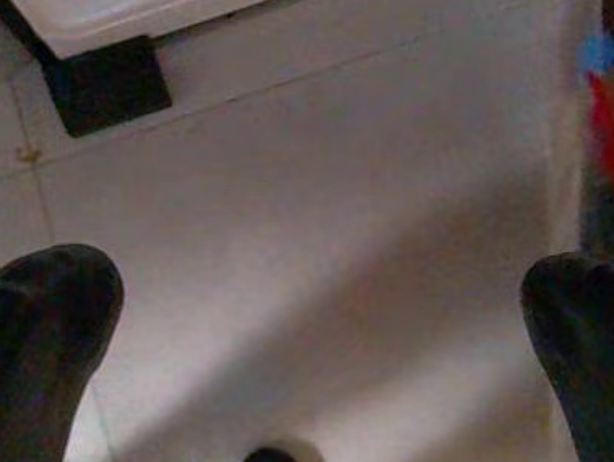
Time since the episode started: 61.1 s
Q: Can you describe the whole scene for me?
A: Most of the view is a light floor with thin tile lines and soft shadows across it. A white object's corner with a black block beneath it is at the upper left, and some blurry red and blue items are at the right edge. My dark gripper fingers come in from the left and right sides.
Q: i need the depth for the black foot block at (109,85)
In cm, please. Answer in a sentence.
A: The black foot block at (109,85) has a depth from the camera of 65.1 centimeters.
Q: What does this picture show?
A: It shows a pale tiled floor seen between two dark gripper fingers, with the corner of a white object and a black block under it at the upper left.
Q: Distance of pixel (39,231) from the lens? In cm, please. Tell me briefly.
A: The image puts pixel (39,231) at a depth of 64.3 centimeters.
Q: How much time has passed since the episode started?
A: 61.1 seconds
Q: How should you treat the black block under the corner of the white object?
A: Leave it in place, since it looks like it may be supporting the white object.
